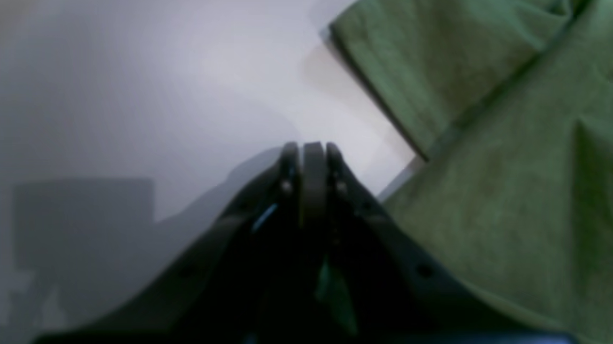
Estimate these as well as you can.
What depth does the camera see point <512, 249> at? 125 mm.
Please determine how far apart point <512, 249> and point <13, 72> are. 208 mm.
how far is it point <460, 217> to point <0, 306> 185 mm.
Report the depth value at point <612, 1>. 129 mm.
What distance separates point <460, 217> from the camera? 122 mm.
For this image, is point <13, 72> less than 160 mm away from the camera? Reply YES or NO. YES.
